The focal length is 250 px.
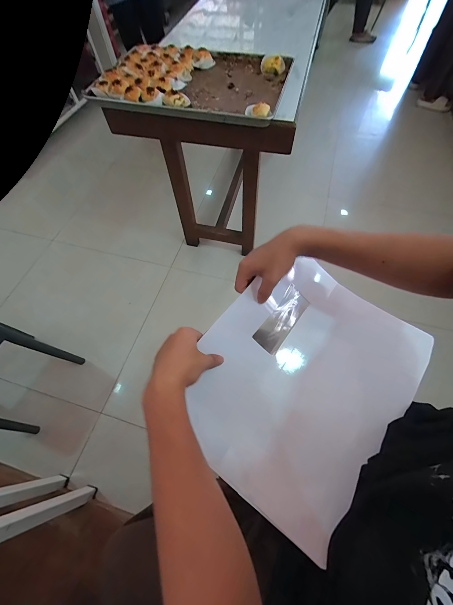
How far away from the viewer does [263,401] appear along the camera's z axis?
41.8cm

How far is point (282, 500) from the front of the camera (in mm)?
353

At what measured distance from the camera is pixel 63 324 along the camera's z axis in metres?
1.427

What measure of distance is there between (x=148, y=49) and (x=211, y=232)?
0.741m

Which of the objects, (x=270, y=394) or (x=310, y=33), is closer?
(x=270, y=394)

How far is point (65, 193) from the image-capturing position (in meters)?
2.105

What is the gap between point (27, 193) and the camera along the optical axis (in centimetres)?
192.2

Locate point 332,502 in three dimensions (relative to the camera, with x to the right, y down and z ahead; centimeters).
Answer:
(14.5, 27.5, 34.6)

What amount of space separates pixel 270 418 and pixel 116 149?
92.85 inches

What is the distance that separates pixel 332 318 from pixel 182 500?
36.0 cm

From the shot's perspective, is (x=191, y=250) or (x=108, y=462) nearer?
(x=108, y=462)

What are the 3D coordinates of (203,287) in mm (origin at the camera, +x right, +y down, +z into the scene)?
(-120, -78, 1315)

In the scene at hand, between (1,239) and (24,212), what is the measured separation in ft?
0.827

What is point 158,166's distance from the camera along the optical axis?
2.121m

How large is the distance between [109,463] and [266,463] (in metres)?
0.920

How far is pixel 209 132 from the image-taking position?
31.86 inches

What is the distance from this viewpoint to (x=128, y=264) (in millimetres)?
1514

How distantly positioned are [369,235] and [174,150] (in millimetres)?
925

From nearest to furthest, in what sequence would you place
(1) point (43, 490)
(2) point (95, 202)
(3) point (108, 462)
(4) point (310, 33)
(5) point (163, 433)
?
(5) point (163, 433)
(1) point (43, 490)
(3) point (108, 462)
(4) point (310, 33)
(2) point (95, 202)

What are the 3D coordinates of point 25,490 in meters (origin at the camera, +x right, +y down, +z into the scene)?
(-0.635, 0.594, 0.798)

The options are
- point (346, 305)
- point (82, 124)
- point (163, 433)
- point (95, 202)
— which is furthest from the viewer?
point (95, 202)

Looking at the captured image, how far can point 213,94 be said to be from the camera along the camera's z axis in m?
0.816

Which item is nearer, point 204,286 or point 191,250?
point 204,286
